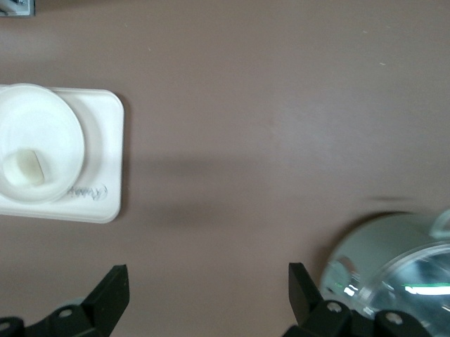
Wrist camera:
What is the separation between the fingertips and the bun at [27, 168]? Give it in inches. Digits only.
16.5
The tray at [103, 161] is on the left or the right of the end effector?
left
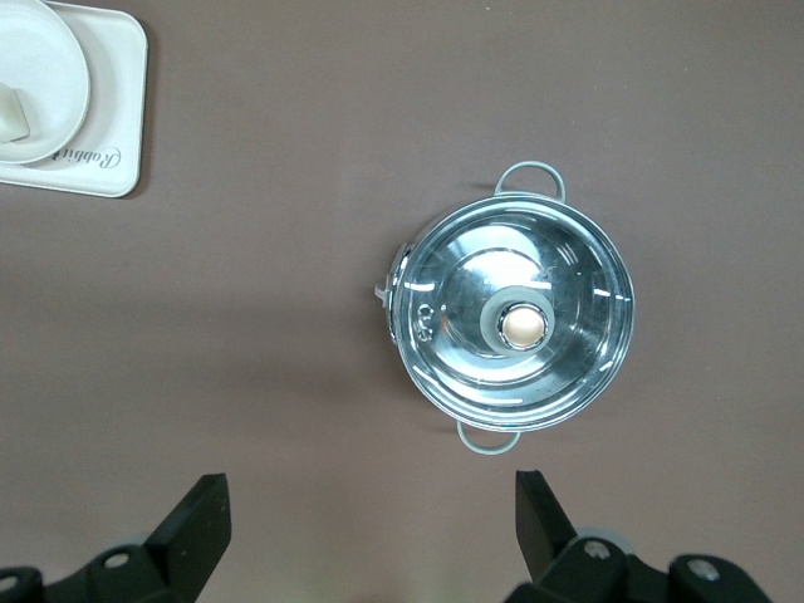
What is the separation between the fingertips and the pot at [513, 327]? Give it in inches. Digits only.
11.8
